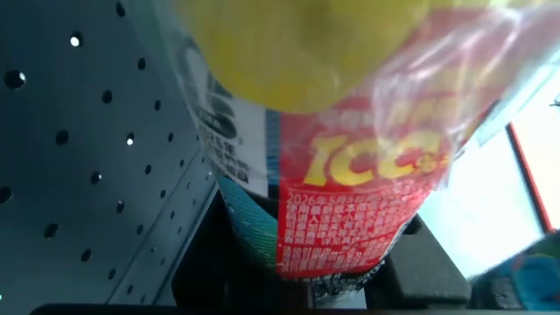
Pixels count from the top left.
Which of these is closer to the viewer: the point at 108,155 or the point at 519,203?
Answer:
The point at 108,155 sits closer.
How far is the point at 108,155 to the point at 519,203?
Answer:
I get 34.2 centimeters.
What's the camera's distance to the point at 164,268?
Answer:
About 19.9 centimeters.
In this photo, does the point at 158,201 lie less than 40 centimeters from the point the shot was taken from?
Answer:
Yep.
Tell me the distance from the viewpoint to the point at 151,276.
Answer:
Estimated at 18.4 centimeters.
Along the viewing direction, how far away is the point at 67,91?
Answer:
The point at 67,91 sits about 9.8 centimeters away.
